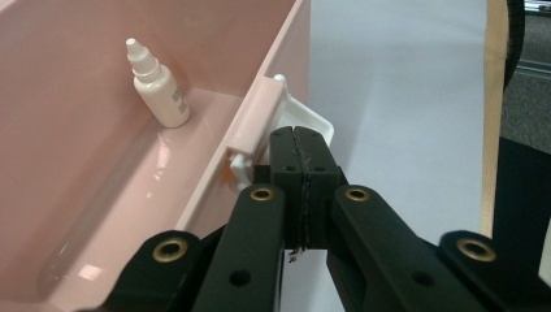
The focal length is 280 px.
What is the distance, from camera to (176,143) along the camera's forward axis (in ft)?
0.814

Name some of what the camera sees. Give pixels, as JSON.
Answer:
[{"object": "white latch", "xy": [316, 120]}]

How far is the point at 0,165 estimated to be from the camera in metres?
0.167

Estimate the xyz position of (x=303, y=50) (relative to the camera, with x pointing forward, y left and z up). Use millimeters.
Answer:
(182, -18, 69)

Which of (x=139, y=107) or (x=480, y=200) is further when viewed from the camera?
(x=139, y=107)

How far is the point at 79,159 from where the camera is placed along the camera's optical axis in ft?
0.700

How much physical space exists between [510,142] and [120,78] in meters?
0.444

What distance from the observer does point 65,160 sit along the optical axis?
203 millimetres

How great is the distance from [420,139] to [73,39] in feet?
0.873

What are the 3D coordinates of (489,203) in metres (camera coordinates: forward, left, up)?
(0.203, -0.155, -0.034)

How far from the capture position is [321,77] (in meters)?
0.274

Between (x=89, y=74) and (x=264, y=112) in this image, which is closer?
(x=264, y=112)

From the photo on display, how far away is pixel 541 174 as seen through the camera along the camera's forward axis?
1.041 feet

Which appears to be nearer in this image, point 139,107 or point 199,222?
point 199,222

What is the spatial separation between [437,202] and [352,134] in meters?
0.081

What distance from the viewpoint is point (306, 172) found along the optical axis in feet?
0.272

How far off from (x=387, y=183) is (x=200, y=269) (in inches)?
7.19

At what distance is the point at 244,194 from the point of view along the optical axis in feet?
0.250
